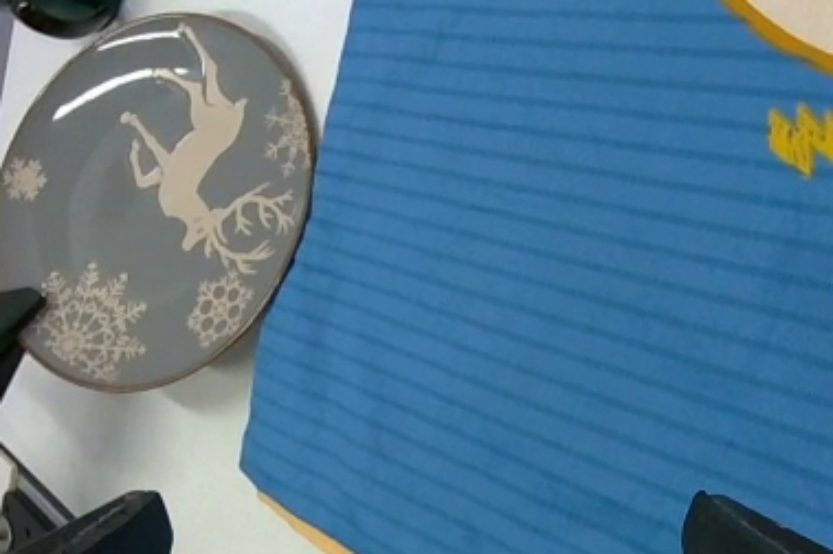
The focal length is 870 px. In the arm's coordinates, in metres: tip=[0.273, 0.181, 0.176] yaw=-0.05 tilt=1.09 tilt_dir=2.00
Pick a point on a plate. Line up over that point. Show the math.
Plate: at (152, 190)
Going straight down, the gripper lands at: (782, 468)
Offset right in the image ≈ -0.345 m
Offset up in the image ≈ 0.152 m
Image right, in the arm's axes = (cos(yaw), sin(yaw)) = (cos(-0.05), sin(-0.05)) = (0.999, -0.050)
Image up, in the arm's axes = (-sin(yaw), cos(yaw)) = (0.050, 0.999)
Move = offset right × image right + offset up × image up = -0.345 × (0.999, -0.050) + 0.152 × (0.050, 0.999) = (-0.337, 0.169) m
Target = tip + move = (0.273, 0.181) + (-0.337, 0.169) = (-0.064, 0.350) m
Distance to move = √((-0.337)² + 0.169²) = 0.377 m
Lined up before moving (within 0.02 m)? 0.377 ≥ 0.02, so no
